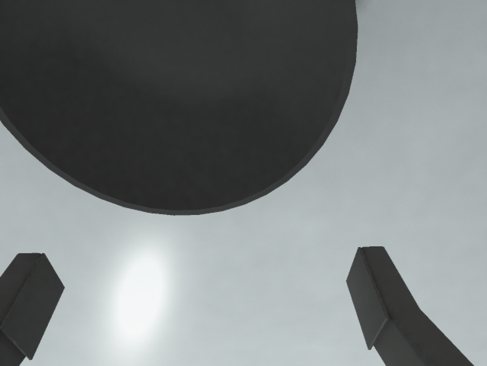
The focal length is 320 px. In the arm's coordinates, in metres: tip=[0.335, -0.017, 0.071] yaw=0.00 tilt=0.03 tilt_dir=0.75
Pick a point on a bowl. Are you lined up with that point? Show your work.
Bowl: at (175, 94)
Going straight down, the gripper lands at: (208, 206)
Offset right in the image ~ -0.011 m
Offset up in the image ~ 0.041 m
Image right, in the arm's axes = (cos(yaw), sin(yaw)) = (cos(0.00), sin(0.00)) = (1.000, 0.000)
Image up, in the arm's axes = (-sin(yaw), cos(yaw)) = (0.000, 1.000)
Move = offset right * image right + offset up * image up = -0.011 * (1.000, 0.000) + 0.041 * (0.000, 1.000) = (-0.011, 0.041) m
Goal = tip + move = (0.335, -0.017) + (-0.011, 0.041) = (0.324, 0.024) m
Length of the move = sqrt((-0.011)**2 + 0.041**2) = 0.042 m
Lined up (within 0.02 m)? 0.042 >= 0.02, so no
